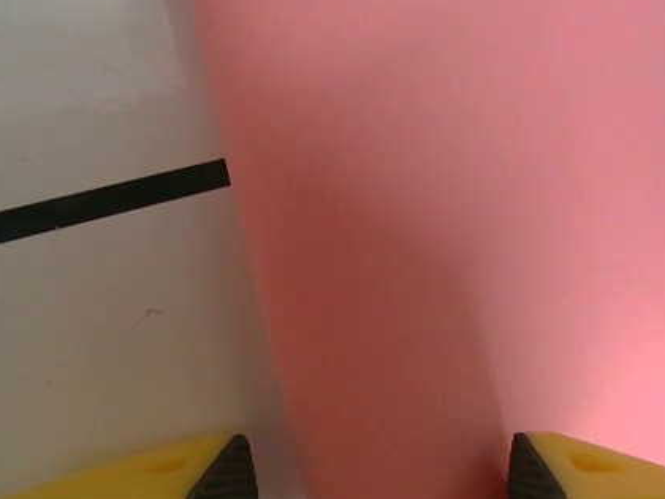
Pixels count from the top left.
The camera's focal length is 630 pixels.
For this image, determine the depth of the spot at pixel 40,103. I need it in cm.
about 8.2 cm

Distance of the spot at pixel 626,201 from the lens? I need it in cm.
about 11.1 cm

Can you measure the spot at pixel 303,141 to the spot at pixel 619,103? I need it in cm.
about 6.2 cm

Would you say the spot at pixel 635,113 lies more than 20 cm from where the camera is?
no

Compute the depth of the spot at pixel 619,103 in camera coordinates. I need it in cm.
about 11.0 cm

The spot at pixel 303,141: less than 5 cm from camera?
no

